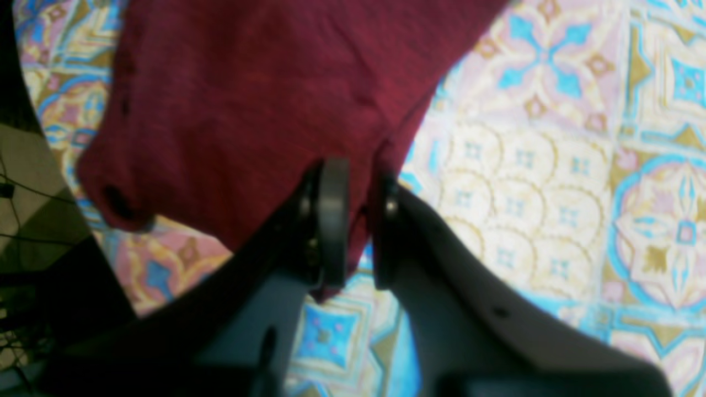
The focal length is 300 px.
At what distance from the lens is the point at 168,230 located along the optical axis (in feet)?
0.61

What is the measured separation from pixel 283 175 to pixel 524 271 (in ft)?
0.47

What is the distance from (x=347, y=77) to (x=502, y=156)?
0.323 feet

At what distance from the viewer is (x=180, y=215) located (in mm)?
178

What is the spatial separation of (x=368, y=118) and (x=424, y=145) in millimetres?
38

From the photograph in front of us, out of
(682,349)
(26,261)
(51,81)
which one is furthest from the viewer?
(26,261)

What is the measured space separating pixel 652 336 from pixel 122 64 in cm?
34.7

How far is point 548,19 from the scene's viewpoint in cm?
17.8

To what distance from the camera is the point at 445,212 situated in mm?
172

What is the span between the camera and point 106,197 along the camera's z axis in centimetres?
17.6

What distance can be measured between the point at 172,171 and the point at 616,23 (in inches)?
10.79

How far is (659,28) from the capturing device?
6.77 inches

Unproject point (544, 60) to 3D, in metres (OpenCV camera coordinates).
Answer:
(0.112, -0.081, 0.176)

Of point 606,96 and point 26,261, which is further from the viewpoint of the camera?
point 26,261

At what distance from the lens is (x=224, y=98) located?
0.19 metres

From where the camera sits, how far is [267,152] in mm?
167

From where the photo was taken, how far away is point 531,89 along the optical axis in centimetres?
17.5

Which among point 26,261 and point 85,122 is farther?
point 26,261

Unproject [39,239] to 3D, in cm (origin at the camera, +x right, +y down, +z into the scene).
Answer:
(-108.0, 13.8, 102.4)

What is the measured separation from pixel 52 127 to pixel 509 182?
0.30 metres

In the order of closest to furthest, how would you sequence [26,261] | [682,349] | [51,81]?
1. [682,349]
2. [51,81]
3. [26,261]

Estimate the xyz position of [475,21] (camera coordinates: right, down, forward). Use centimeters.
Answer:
(7.3, -10.6, 18.0)
